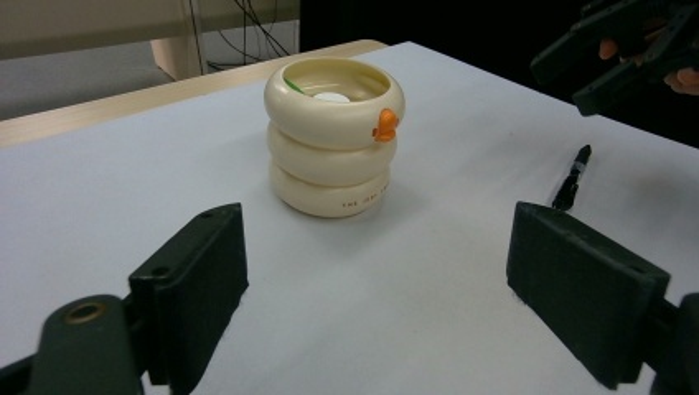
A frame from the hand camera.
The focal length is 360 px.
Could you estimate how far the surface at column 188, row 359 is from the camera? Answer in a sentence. I'd say 2.7 inches.
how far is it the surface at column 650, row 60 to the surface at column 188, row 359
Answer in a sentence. It comes to 12.0 inches.
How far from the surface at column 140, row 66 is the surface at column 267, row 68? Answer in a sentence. They're about 74.3 inches apart.
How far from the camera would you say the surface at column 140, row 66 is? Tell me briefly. 79.4 inches.
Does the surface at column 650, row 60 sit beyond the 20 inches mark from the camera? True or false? False.
